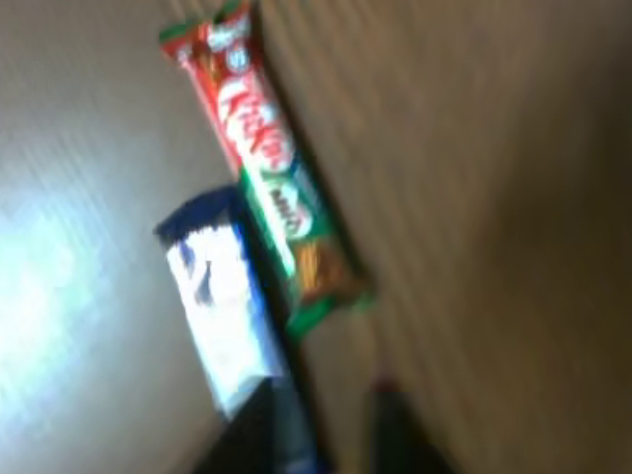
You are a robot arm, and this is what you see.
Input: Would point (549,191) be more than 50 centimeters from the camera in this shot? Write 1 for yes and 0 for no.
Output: 0
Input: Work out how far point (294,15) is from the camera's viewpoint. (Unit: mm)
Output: 230
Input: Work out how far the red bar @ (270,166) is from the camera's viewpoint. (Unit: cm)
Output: 22.2
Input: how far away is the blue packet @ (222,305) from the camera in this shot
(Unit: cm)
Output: 23.5
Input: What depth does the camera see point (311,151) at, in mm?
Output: 238
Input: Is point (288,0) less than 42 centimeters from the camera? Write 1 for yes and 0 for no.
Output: 1
